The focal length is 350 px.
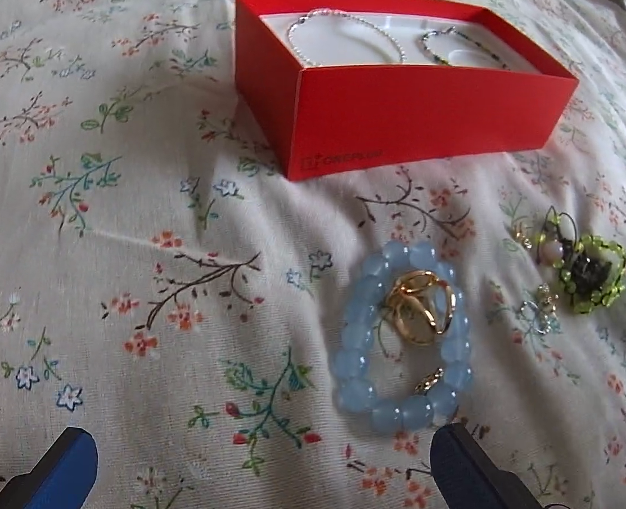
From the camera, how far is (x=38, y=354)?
0.12 m

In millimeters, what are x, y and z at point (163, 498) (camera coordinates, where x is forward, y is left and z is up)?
(104, 45, -74)

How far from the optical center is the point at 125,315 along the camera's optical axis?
5.39 inches

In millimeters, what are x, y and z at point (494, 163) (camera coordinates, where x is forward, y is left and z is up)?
(219, -105, 54)

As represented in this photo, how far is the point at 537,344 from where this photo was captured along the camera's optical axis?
15.8cm

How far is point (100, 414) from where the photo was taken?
116mm

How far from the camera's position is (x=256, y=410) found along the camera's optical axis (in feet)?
0.42

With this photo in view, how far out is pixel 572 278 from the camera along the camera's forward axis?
182 mm

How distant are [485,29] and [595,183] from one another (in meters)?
0.13

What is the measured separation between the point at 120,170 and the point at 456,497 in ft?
0.59

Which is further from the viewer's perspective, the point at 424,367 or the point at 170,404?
the point at 424,367

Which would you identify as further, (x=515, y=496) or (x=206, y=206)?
(x=206, y=206)

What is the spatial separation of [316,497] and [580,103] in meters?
0.36

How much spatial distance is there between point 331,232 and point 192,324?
70mm

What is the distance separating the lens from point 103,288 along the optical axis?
5.56 inches

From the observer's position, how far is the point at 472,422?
138 mm

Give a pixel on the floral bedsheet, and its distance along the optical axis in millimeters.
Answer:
[41,242], 148 millimeters

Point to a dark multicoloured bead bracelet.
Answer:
[463, 48]

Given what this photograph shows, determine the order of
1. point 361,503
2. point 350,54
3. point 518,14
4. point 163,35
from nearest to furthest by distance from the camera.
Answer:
point 361,503, point 350,54, point 163,35, point 518,14

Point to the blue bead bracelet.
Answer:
(404, 346)

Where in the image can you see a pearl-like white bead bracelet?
(342,36)
